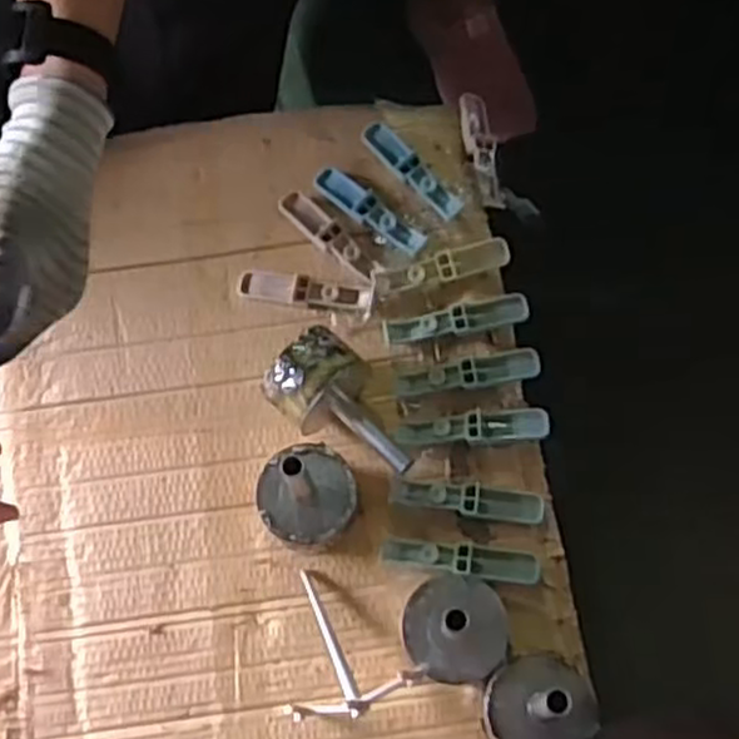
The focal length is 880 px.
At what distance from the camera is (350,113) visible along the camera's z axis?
0.706m

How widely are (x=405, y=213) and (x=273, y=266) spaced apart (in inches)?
4.32

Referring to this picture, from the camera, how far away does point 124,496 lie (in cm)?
59.7

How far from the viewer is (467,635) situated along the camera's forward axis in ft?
1.692

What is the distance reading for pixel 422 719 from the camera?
54.3 centimetres

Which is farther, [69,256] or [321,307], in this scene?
[321,307]

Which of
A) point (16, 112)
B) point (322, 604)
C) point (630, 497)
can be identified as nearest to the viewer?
point (16, 112)

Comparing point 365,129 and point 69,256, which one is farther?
point 365,129

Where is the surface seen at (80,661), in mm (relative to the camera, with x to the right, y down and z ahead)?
(-182, 185, 557)

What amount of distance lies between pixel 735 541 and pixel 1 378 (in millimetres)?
826

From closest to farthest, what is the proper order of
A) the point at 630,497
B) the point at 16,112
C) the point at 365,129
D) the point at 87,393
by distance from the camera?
the point at 16,112
the point at 87,393
the point at 365,129
the point at 630,497

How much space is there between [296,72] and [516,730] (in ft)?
2.809

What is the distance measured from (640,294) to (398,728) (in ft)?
2.422

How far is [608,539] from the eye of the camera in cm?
111.3

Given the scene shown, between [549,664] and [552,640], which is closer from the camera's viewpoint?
[549,664]

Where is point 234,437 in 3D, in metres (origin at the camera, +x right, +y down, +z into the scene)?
(-0.093, 0.047, 0.612)

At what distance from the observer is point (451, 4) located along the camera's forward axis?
1018 mm

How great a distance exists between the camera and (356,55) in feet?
3.519

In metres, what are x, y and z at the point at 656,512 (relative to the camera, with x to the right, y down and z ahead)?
(0.357, 0.178, 1.091)

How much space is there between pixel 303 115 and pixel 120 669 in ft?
1.404

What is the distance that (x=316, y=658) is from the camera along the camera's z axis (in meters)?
0.557

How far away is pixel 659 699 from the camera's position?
3.381 ft

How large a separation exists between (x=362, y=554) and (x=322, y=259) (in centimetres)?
21.6
